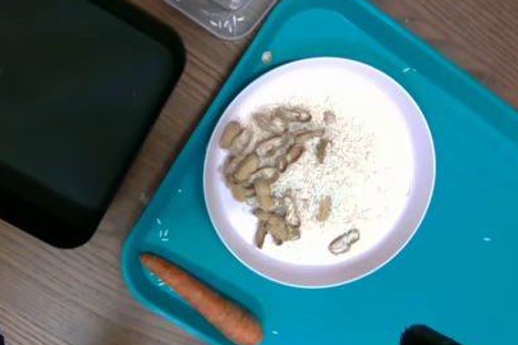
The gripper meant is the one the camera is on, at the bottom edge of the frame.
<question>lateral delta fingertips to the carrot seen at [228, 316]</question>
<answer>Right 2.2 centimetres.</answer>
<question>How far must the end effector travel sideways and vertically to aim directly at the black tray seen at [0, 72]?</question>
<answer>Left 16.2 centimetres and up 1.4 centimetres.</answer>
<question>lateral delta fingertips to the white plate seen at [356, 84]</question>
<answer>Right 12.3 centimetres.</answer>
